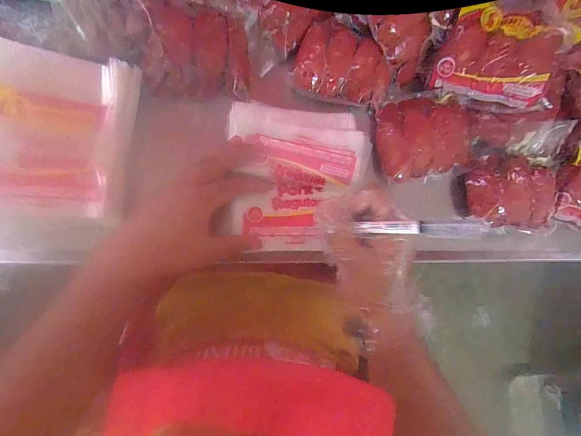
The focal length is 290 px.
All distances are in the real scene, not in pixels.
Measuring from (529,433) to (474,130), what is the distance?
52.66 inches

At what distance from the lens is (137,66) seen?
1.119 feet

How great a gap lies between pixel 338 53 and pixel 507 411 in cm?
149.5

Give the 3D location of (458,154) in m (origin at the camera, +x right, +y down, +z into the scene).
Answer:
(0.228, -0.086, 0.389)

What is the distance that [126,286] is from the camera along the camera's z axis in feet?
1.131

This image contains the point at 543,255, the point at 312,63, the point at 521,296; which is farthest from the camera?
the point at 521,296

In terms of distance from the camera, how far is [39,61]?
0.313 metres

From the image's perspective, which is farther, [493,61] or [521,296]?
[521,296]

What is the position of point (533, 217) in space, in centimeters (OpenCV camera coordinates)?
(31.8, 0.0, 37.6)

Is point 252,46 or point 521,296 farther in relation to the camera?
point 521,296

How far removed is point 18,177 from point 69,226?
2.63 inches

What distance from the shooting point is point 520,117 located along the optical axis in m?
0.369

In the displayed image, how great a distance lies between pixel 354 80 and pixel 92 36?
12.37 inches

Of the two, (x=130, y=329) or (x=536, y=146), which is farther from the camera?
(x=536, y=146)

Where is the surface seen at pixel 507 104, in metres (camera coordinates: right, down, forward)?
(0.275, -0.143, 0.364)

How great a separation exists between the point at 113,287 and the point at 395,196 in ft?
1.199

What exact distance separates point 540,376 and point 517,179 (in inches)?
49.14

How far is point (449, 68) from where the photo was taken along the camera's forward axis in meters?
0.366

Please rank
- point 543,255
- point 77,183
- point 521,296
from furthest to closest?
point 521,296 → point 543,255 → point 77,183

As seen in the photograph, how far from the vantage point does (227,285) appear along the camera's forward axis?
415 mm

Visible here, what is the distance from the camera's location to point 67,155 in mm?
318

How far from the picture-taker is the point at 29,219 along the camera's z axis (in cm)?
31.9

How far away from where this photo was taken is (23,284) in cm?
49.4
